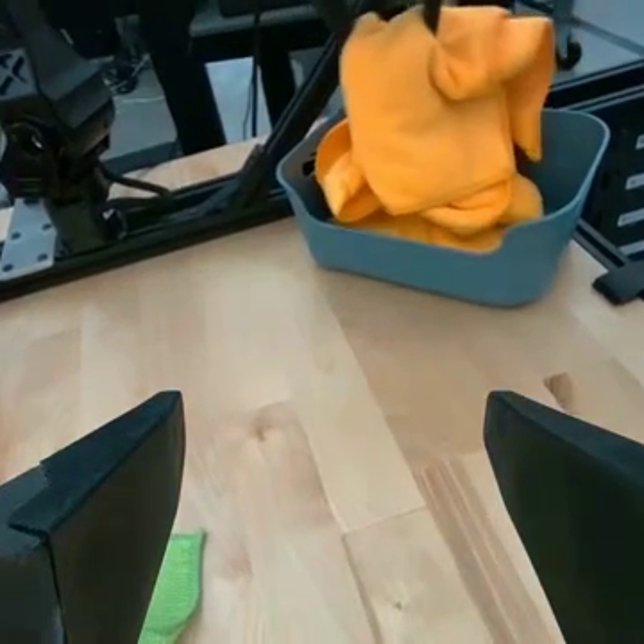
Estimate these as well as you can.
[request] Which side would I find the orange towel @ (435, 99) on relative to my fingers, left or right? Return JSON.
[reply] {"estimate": "right"}
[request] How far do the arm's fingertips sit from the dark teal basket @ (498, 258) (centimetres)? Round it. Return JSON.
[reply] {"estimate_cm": 28}
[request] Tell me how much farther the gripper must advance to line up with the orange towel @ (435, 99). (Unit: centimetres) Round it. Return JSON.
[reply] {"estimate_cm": 28}
